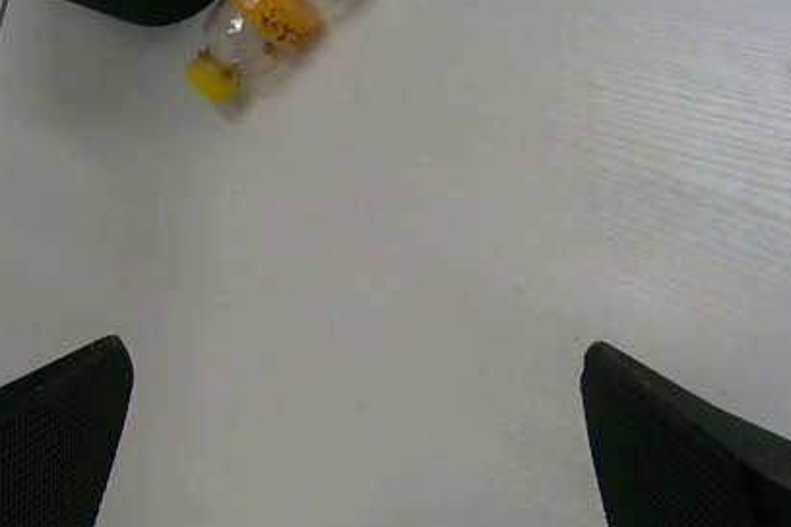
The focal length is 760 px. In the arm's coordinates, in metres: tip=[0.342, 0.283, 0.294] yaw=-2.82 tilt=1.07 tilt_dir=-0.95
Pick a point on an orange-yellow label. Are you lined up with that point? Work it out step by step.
Orange-yellow label: pixel (284, 16)
Spot straight below the gripper: (630, 356)
Offset right in the image ≈ -0.188 m
Offset up in the image ≈ 0.202 m
Image right, in the arm's axes = (cos(yaw), sin(yaw)) = (cos(-2.82), sin(-2.82)) = (-0.949, -0.316)
Image up, in the arm's axes = (-sin(yaw), cos(yaw)) = (0.316, -0.949)
Move = offset right × image right + offset up × image up = -0.188 × (-0.949, -0.316) + 0.202 × (0.316, -0.949) = (0.242, -0.132) m
Goal = tip + move = (0.342, 0.283) + (0.242, -0.132) = (0.584, 0.151) m
Length of the move = √(0.242² + (-0.132)²) = 0.276 m
Lined up (within 0.02 m)? 0.276 ≥ 0.02, so no
